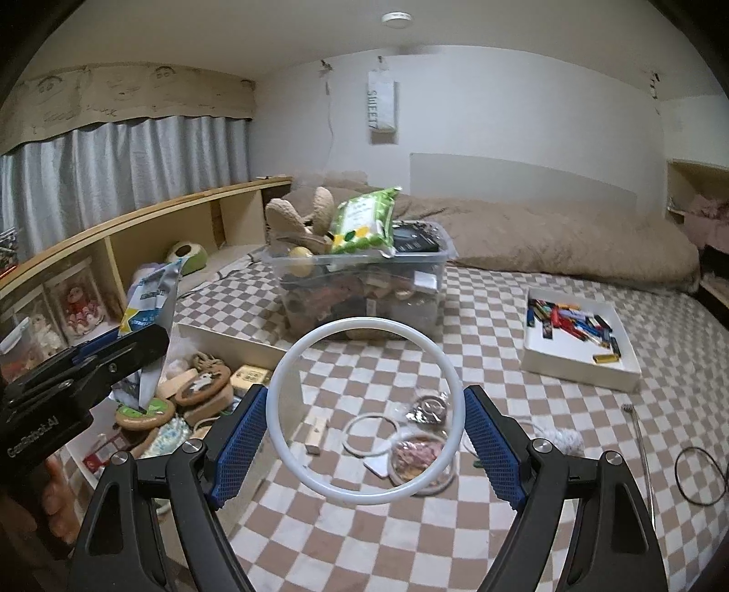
Depth estimate for the beige duvet at (570, 246), please. (in metres)

0.758 m

does the camera sit more than 0.3 m from the green snack packet at (365, 221)

yes

am i right that the small wooden block at (315, 433) is further from camera than the point at (546, 160)

no

